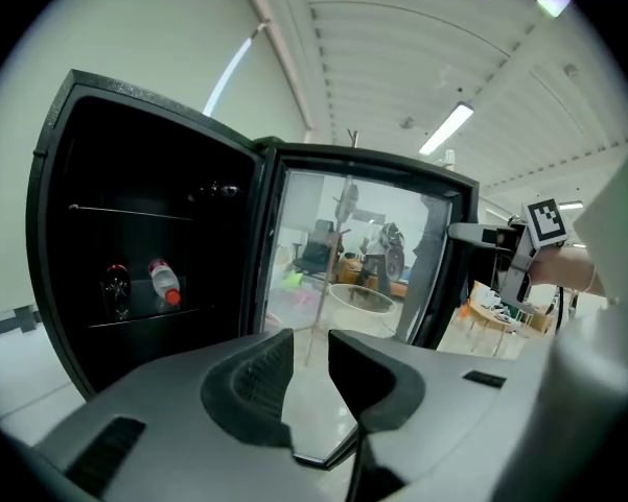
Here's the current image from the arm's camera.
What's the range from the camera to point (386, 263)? 26.9 centimeters
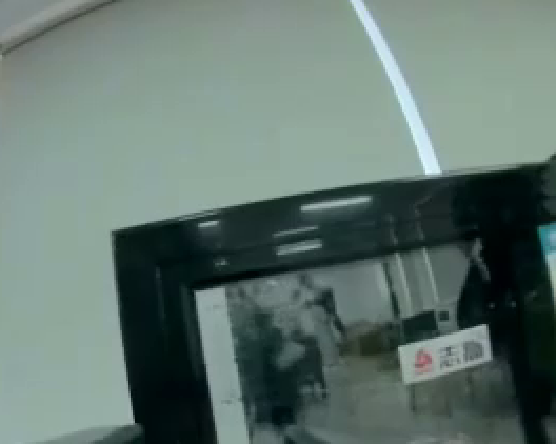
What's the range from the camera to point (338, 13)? 123.5 centimeters
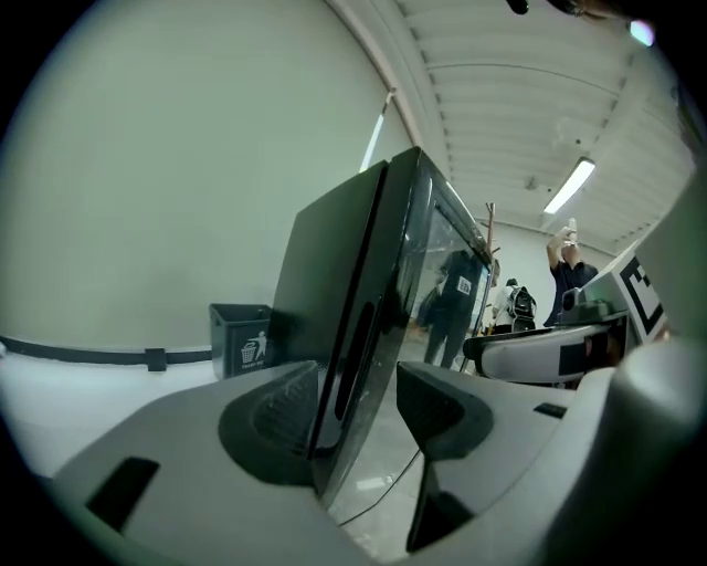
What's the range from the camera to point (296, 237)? 37.5 centimeters
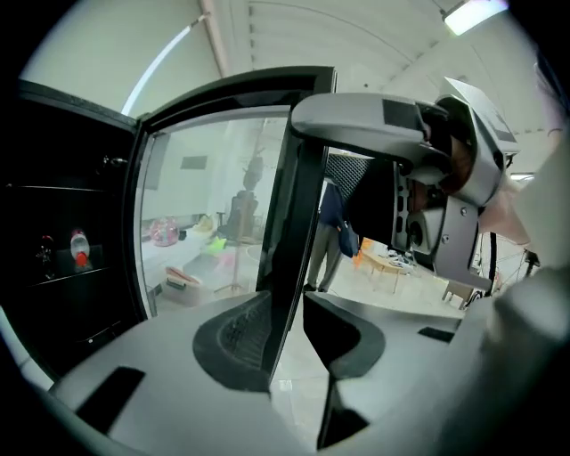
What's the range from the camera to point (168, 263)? 102.7 centimeters
